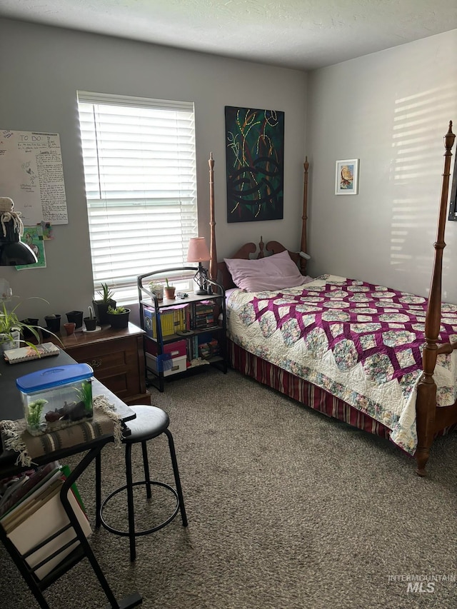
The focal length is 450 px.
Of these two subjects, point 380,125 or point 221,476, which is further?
point 380,125

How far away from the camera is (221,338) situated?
3914mm

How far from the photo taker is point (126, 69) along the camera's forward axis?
3.35 m

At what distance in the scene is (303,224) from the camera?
456cm

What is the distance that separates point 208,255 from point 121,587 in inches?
98.0

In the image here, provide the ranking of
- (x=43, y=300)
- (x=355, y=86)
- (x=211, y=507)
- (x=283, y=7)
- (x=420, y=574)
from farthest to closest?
(x=355, y=86) → (x=43, y=300) → (x=283, y=7) → (x=211, y=507) → (x=420, y=574)

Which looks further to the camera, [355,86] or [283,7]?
[355,86]

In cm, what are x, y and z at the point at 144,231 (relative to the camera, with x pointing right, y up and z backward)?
(-69, 60, -369)

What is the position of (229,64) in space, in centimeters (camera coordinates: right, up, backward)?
(1, 207, -385)

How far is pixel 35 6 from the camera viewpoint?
2.66 metres

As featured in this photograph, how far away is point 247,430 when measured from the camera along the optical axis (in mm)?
2918

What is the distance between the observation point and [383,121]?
3.76m

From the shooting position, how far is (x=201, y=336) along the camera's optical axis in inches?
154

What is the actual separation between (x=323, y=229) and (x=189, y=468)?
9.25 feet

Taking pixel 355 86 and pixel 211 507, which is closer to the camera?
pixel 211 507

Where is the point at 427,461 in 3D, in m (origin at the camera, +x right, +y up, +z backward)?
(1.12, -0.89, -2.52)

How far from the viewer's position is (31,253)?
1855mm

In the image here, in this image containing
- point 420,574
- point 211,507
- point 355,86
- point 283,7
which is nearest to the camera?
point 420,574

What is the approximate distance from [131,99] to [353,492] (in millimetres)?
3096

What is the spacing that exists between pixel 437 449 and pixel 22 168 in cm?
321

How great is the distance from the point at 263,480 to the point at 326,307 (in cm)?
143

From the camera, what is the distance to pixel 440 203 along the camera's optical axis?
2.21 metres

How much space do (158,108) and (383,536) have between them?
10.7ft
